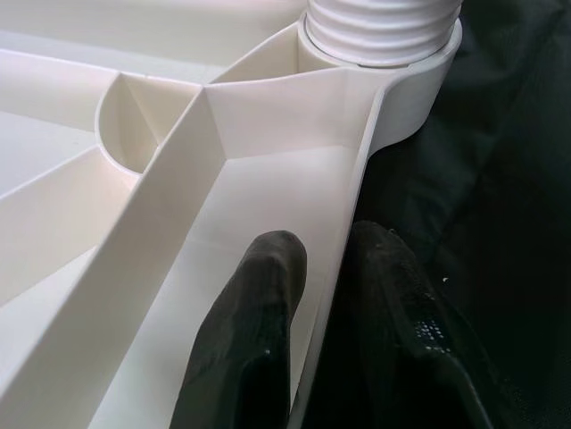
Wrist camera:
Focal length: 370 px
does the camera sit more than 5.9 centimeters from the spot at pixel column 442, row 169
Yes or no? Yes.
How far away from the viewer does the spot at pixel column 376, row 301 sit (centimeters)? ~6.7 centimeters.
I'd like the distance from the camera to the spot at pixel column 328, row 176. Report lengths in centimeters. ~15.3 centimeters.
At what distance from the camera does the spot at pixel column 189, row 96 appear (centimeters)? ~13.9 centimeters.
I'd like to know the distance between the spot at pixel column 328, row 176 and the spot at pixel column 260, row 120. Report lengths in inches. ~1.4 inches.
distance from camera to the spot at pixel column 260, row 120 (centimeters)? ~14.1 centimeters.
